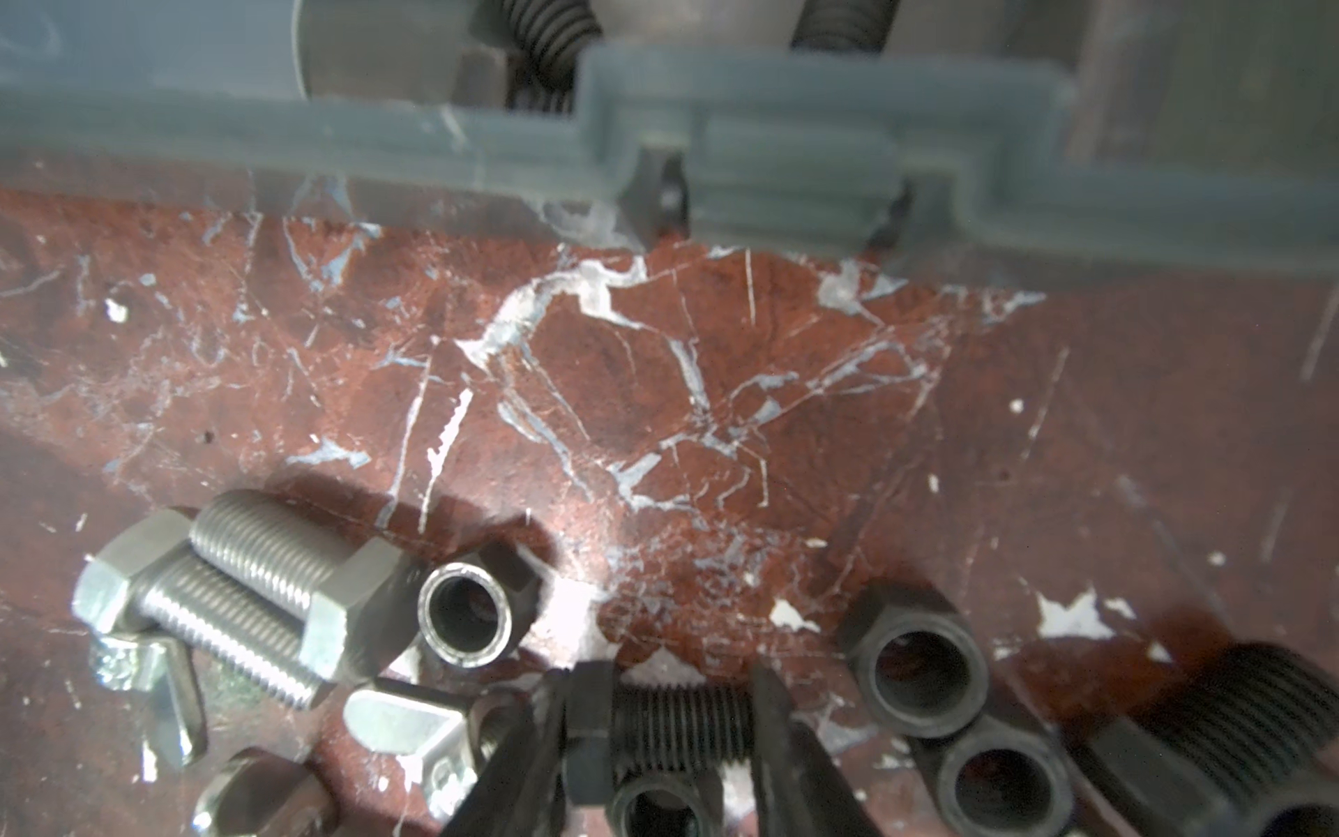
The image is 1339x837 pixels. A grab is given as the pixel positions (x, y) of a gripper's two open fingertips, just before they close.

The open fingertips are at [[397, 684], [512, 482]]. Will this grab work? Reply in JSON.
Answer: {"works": false, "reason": "blocked"}

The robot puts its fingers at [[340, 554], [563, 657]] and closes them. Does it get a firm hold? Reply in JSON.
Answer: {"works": true}

